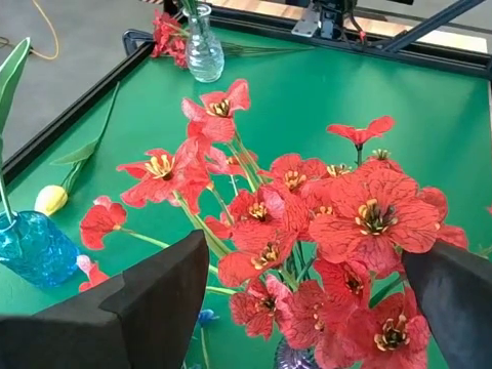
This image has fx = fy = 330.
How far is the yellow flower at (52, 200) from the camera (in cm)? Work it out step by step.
Physical size ~ 3.5 cm
Endpoints: (38, 194), (62, 204)
Size in pixels = sqrt((62 - 38)**2 + (204 - 194)**2) = 26 px
Depth = focal length * physical size / size in pixels = 330 * 3.5 / 26 = 44.4 cm
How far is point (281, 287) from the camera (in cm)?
15.3
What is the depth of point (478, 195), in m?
0.508
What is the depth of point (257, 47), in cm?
75.0
